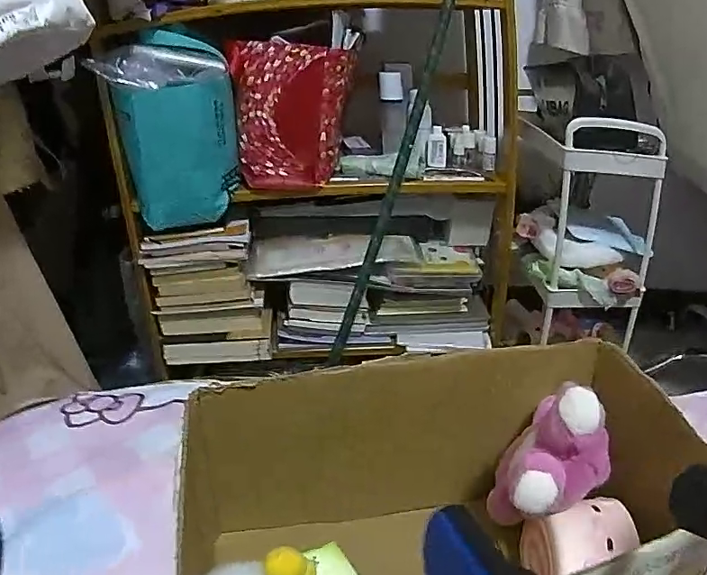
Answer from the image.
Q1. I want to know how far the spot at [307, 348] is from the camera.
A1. 104.1 cm

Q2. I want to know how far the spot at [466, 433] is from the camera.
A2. 30.9 cm

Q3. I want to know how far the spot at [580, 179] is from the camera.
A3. 103.1 cm

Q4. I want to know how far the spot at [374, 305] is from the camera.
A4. 109.0 cm

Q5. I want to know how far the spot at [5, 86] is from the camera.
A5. 76.9 cm

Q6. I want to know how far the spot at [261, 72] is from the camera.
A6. 84.1 cm

